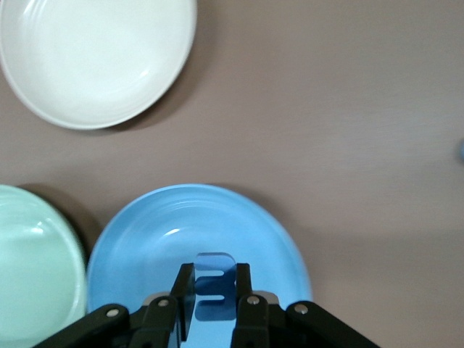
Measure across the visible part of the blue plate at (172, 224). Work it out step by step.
Physical size ≈ 17.3 cm
Edges: (94, 249), (294, 245)
Size in pixels = √((294 − 94)² + (249 − 245)²) = 200 px
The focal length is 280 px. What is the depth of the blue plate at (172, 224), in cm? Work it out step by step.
Distance from the camera = focal length × physical size / size in pixels = 280 × 17.3 / 200 = 24.2 cm
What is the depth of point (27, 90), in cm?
27.0
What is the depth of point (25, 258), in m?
0.284
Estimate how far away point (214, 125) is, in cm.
27.0
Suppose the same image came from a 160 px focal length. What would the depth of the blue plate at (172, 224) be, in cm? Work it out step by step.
Distance from the camera = focal length × physical size / size in pixels = 160 × 17.3 / 200 = 13.8 cm
